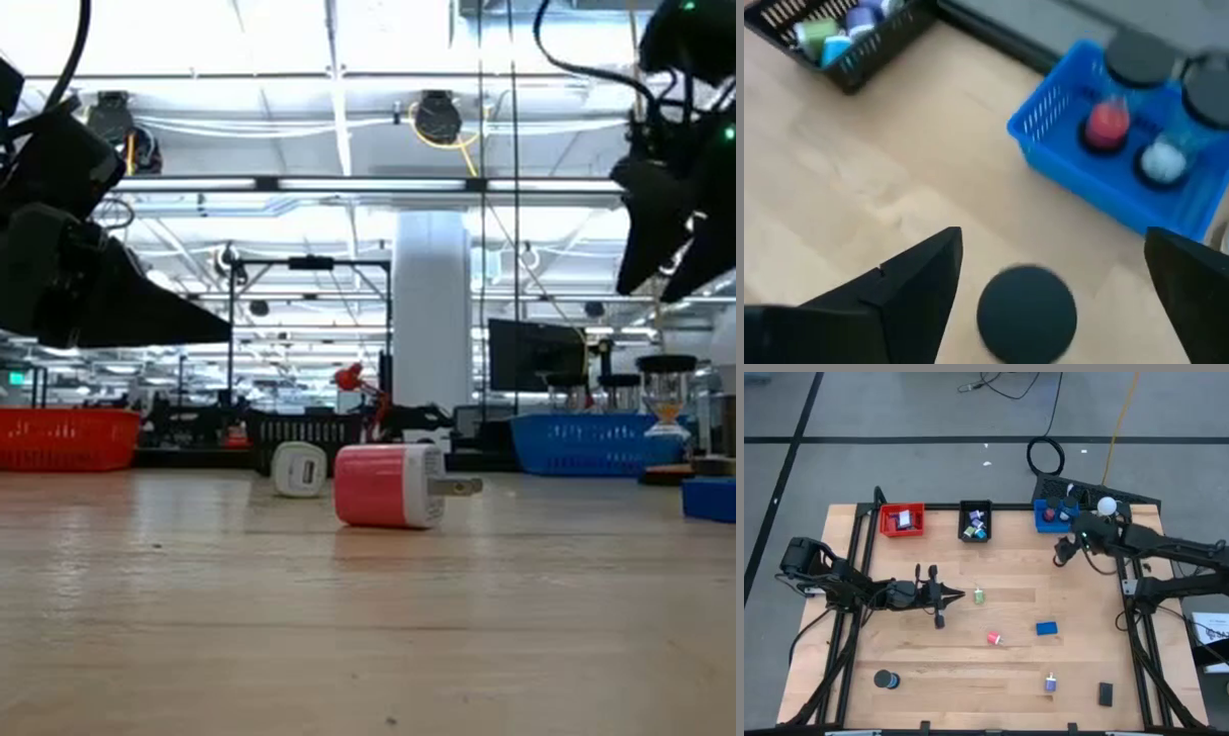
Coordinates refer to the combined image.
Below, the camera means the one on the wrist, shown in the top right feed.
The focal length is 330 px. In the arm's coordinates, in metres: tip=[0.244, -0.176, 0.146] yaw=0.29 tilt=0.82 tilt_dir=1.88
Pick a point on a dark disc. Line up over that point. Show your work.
Dark disc: at (1027, 313)
Spot straight below the gripper: (1047, 270)
Error right in the image ≈ -0.010 m
Error up in the image ≈ -0.019 m
Image right, in the arm's axes = (cos(yaw), sin(yaw)) = (cos(0.29), sin(0.29)) = (0.958, 0.286)
Image up, in the arm's axes = (-sin(yaw), cos(yaw)) = (-0.286, 0.958)
Move = error right · image right + error up · image up = -0.010 · (0.958, 0.286) + (-0.019) · (-0.286, 0.958) = (-0.004, -0.021) m
Goal = tip + move = (0.244, -0.176) + (-0.004, -0.021) = (0.240, -0.197) m
Distance to move = √((-0.004)² + (-0.021)²) = 0.021 m
Lined up before the move (within 0.02 m)? 0.021 ≥ 0.02, so no
